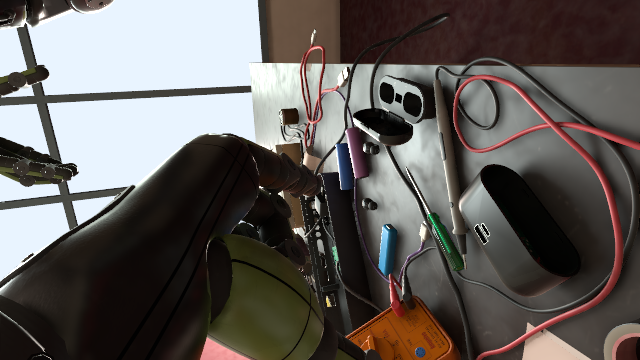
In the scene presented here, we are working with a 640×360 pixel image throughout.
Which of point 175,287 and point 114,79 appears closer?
point 175,287

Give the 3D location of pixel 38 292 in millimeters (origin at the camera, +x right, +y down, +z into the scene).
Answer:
(-52, 21, 68)

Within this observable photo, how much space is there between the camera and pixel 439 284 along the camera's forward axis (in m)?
0.352

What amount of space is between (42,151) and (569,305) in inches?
96.22

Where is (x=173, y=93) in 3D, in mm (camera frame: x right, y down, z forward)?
(-839, -496, 2106)

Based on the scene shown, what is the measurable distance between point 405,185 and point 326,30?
2.162m

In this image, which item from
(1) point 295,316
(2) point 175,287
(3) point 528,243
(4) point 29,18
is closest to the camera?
(2) point 175,287

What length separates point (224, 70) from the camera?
218.7cm

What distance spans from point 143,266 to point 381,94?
0.333m

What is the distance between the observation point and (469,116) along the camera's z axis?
0.933 ft

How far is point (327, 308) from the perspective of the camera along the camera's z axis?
0.631 m

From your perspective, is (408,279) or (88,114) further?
(88,114)

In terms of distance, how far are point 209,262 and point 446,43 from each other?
60.16 inches

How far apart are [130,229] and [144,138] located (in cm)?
230.3

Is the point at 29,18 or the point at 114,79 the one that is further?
the point at 114,79

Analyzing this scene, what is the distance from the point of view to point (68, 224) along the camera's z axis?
2125 millimetres

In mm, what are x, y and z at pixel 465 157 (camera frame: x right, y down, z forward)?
(117, -18, 296)

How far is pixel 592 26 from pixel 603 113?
955 millimetres

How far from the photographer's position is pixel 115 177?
2.159 m

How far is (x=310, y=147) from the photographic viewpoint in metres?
0.669

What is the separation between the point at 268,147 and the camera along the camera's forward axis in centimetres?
110.0

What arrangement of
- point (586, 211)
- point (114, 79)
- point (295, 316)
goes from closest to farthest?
point (295, 316) < point (586, 211) < point (114, 79)

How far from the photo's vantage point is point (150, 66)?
2.053 meters
